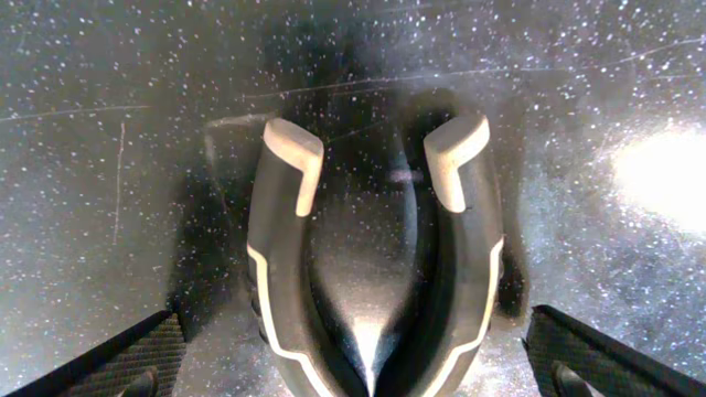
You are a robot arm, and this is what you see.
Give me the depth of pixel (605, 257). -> 9 centimeters from the camera.
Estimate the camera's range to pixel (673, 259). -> I'd estimate 10 centimeters.
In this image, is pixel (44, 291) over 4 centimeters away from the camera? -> yes
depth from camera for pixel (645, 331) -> Looks like 10 centimeters.
